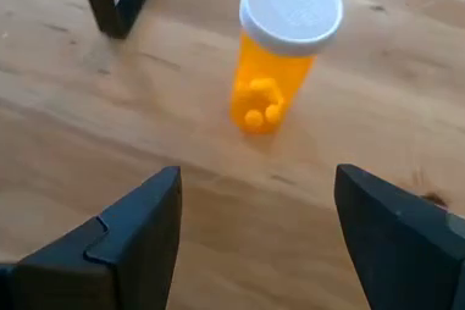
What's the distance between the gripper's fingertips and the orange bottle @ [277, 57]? About 0.03 metres.
